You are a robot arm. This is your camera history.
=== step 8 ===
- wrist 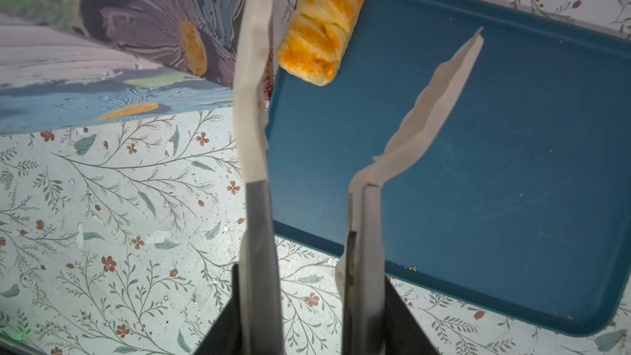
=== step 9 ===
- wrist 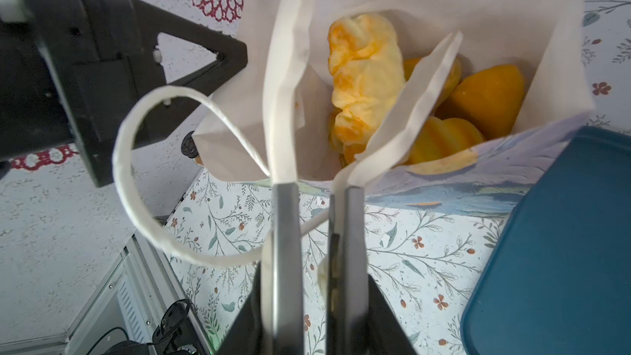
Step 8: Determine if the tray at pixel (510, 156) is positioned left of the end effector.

No.

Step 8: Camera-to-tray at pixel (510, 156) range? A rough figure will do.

That's 26 cm.

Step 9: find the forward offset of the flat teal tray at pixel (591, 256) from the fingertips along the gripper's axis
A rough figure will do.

11 cm ahead.

